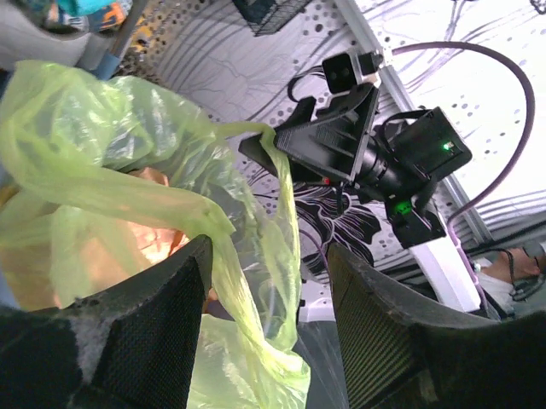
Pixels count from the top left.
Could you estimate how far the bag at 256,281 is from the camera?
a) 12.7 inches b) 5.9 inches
a) 12.7 inches
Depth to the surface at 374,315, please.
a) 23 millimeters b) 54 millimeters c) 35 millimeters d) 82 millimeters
d) 82 millimeters
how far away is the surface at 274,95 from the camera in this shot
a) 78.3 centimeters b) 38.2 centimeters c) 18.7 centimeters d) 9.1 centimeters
a) 78.3 centimeters
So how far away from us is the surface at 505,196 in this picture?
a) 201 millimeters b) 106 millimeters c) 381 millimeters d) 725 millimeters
d) 725 millimeters
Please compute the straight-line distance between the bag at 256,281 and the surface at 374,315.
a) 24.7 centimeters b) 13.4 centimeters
a) 24.7 centimeters
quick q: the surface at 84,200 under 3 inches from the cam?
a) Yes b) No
b) No
